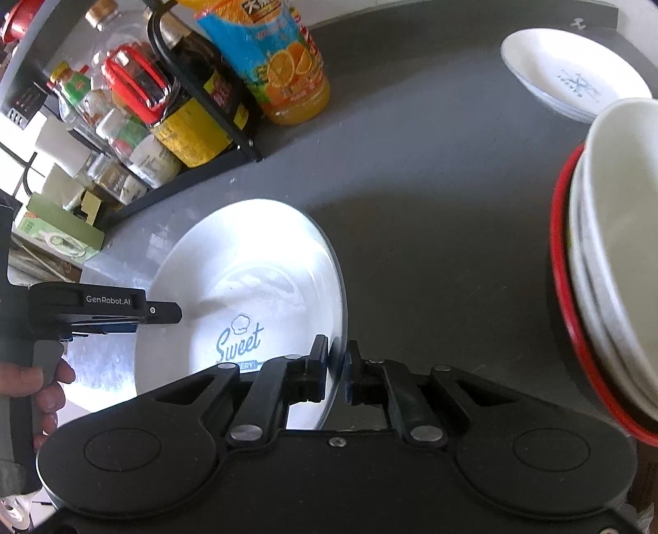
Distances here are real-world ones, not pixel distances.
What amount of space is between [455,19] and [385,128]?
26.9 cm

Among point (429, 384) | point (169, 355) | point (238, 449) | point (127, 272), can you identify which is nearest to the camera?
point (238, 449)

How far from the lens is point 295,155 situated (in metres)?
0.301

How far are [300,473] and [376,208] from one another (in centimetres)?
21.8

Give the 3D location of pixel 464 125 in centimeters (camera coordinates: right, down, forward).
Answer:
(11.5, -13.2, 24.1)

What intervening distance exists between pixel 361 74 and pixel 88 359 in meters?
0.555

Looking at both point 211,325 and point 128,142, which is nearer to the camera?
point 211,325

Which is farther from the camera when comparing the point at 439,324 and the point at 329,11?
the point at 329,11

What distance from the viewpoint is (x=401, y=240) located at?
8.80 inches

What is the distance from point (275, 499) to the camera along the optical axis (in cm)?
3.8

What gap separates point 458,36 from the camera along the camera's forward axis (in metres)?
0.296

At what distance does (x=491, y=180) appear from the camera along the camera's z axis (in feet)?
0.702

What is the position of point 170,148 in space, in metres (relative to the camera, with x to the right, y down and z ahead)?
(-0.192, -0.139, 0.290)

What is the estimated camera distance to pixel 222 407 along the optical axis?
0.229 ft

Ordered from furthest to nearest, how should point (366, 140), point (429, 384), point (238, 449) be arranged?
point (366, 140)
point (429, 384)
point (238, 449)

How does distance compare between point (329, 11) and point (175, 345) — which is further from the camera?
point (329, 11)

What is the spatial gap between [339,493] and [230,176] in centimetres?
34.6

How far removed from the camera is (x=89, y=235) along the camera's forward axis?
0.392 meters

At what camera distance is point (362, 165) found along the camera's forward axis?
0.264 metres

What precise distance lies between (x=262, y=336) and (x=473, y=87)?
0.307 m

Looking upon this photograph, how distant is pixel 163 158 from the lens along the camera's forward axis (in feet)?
1.109

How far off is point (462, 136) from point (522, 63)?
12.9cm

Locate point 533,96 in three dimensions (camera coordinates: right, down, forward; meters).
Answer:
(0.197, -0.176, 0.226)
